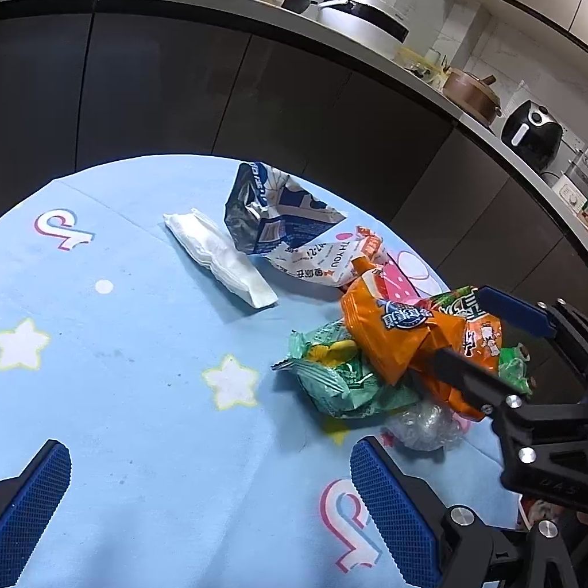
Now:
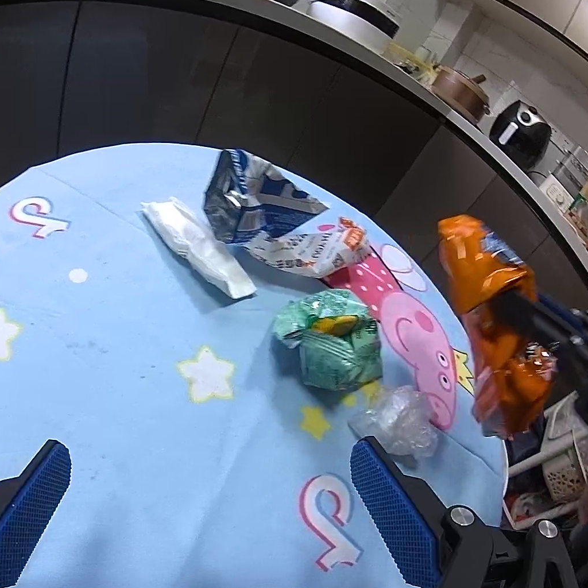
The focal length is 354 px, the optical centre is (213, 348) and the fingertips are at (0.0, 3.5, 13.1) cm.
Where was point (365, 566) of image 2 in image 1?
[383, 567]
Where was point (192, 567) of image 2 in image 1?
[216, 567]
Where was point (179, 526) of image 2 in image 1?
[203, 529]
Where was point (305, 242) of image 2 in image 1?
[324, 252]
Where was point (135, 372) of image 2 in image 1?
[161, 381]
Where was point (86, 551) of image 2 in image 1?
[112, 553]
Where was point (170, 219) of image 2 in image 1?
[192, 231]
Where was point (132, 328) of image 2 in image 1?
[157, 337]
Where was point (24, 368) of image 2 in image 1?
[52, 377]
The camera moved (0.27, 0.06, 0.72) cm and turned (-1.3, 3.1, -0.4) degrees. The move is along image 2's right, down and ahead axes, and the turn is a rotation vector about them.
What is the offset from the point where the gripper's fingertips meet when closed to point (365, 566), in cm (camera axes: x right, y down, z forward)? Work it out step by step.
Same point in image 1: (383, 567)
Lens distortion: too large to triangulate
Depth by eye ≈ 17.7 cm
Right of the camera ≈ 9.6 cm
Down from the camera ≈ 13.8 cm
From the fingertips = (right, down, depth) - fingertips = (9.6, 13.8, 17.7) - (0.0, 3.5, 13.1) = (9.6, 10.3, 4.6) cm
Between the fingers? no
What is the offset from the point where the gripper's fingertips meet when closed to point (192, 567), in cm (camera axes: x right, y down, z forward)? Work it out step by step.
Same point in image 1: (216, 567)
Lens distortion: too large to triangulate
Depth by eye ≈ 15.4 cm
Right of the camera ≈ -1.1 cm
Down from the camera ≈ 11.0 cm
From the fingertips = (right, down, depth) - fingertips = (-1.1, 11.0, 15.4) - (0.0, 3.5, 13.1) = (-1.1, 7.5, 2.3) cm
Between the fingers? no
